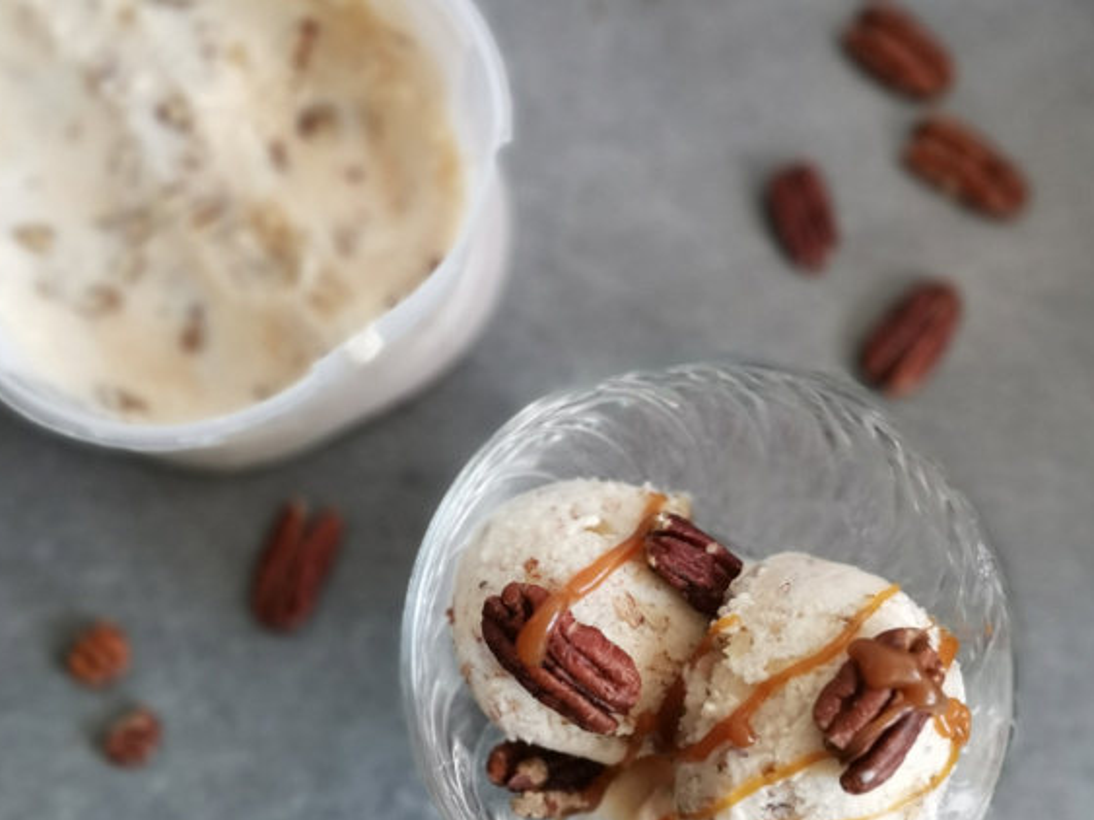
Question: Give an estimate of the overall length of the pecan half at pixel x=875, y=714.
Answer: 0.03 m

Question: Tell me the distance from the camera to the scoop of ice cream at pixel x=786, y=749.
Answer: 0.29 m

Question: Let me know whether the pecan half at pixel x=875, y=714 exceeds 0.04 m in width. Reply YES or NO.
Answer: NO

